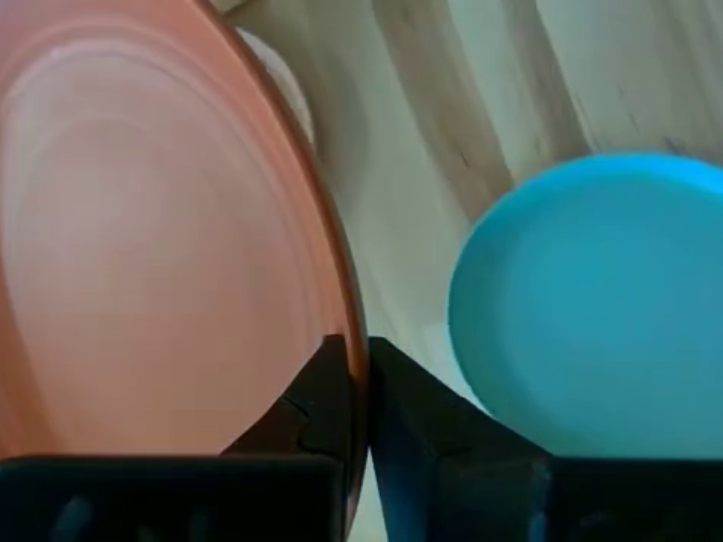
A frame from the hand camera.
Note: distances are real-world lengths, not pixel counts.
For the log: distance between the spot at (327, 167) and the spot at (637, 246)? 20.1 cm.
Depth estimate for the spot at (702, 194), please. 27.1 cm.
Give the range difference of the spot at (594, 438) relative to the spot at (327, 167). -4.8 cm.
